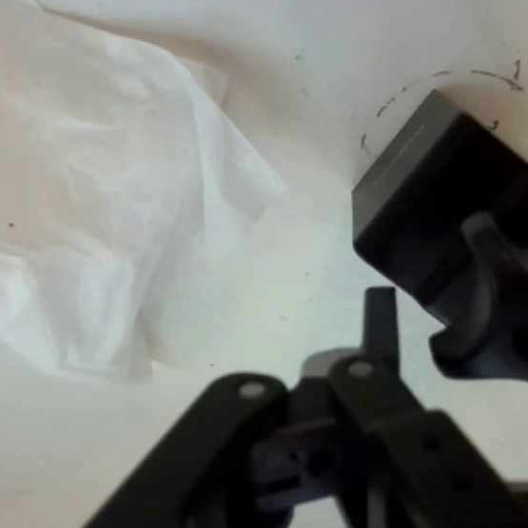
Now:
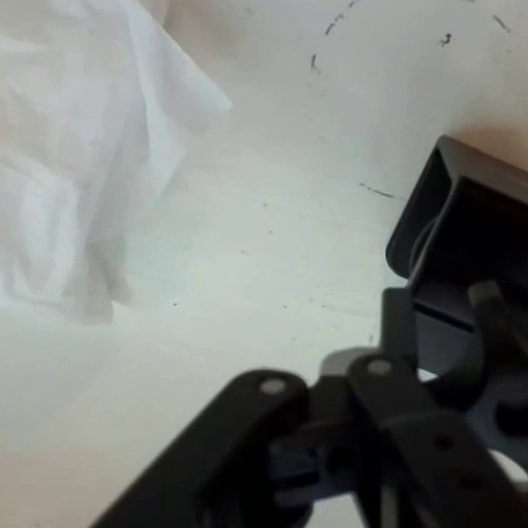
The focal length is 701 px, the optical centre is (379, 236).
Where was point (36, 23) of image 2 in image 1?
[99, 102]
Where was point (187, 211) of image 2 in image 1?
[229, 278]
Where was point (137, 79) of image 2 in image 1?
[197, 161]
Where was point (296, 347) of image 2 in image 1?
hidden
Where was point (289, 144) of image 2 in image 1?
[334, 218]
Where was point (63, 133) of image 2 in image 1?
[123, 213]
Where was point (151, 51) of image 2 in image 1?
[213, 136]
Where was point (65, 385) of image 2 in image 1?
[98, 438]
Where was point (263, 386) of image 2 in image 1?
on the gripper
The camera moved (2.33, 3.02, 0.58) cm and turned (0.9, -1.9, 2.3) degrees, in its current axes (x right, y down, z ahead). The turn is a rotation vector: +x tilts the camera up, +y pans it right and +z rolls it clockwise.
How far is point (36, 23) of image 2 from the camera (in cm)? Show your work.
Same point in image 1: (99, 102)
Lens distortion: small
Without the rotation = (99, 102) rotated by (-0.9, 1.9, -2.3) degrees = (122, 126)
Parallax in y = 126 - 23 = 103 px
Pixels from centre = 126 - 236 = -110 px
Depth = (focal length * move down - pixels from centre * move ahead) / parallax = (701 * 3.02 - (-110) * 0.58) / 103 = (2117.02 - (-63.8)) / 103 = 2180.82 / 103 = 21.2 cm
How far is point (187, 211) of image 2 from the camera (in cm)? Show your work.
Same point in image 1: (229, 278)
Lens distortion: small
Without the rotation = (229, 278) rotated by (-0.9, 1.9, -2.3) degrees = (255, 294)
Parallax in y = 294 - 211 = 83 px
Pixels from centre = 294 - 236 = 58 px
Depth = (focal length * move down - pixels from centre * move ahead) / parallax = (701 * 3.02 - 58 * 0.58) / 83 = (2117.02 - 33.64) / 83 = 2083.38 / 83 = 25.1 cm
